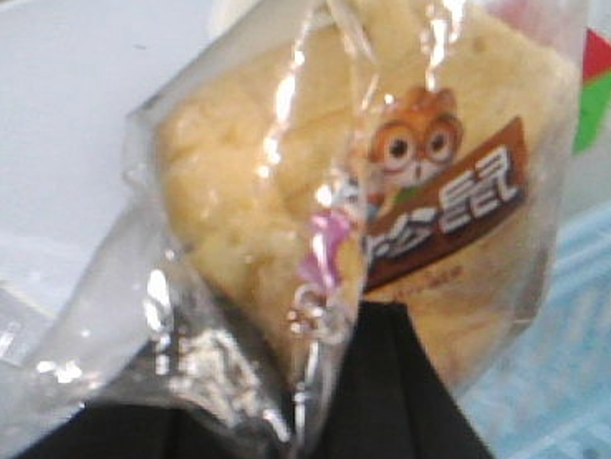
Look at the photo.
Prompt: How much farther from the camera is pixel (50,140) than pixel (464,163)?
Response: Roughly 18.8 inches.

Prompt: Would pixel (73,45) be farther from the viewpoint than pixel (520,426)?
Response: Yep.

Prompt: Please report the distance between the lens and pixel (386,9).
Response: Roughly 4.6 inches.

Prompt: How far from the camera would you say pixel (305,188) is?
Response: Roughly 4.1 inches.

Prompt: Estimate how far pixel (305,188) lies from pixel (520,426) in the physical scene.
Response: Roughly 14.5 inches.

